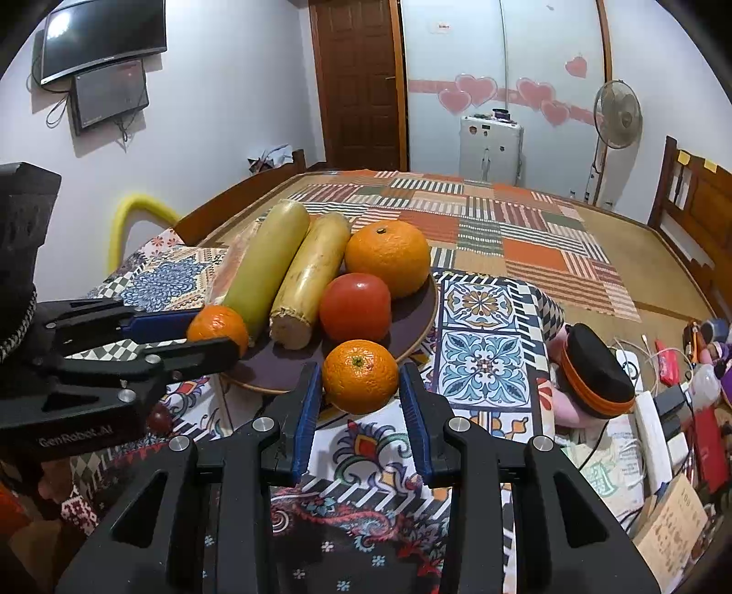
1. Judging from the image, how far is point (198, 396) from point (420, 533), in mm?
around 170 mm
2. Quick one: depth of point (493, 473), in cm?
around 5.6 cm
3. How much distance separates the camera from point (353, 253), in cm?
around 20.2 cm
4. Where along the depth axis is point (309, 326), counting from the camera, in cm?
around 17.8 cm
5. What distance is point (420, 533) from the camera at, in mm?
around 103 mm
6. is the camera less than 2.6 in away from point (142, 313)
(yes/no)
no
